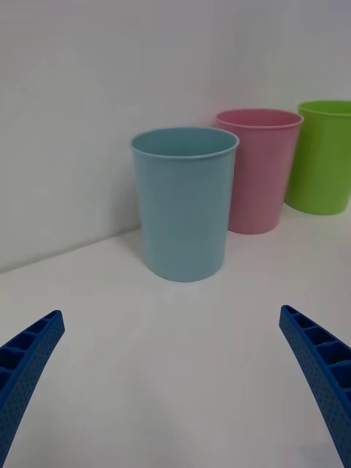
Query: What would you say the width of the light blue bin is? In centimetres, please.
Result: 14.2 centimetres.
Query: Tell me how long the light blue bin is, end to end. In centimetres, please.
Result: 26.7 centimetres.
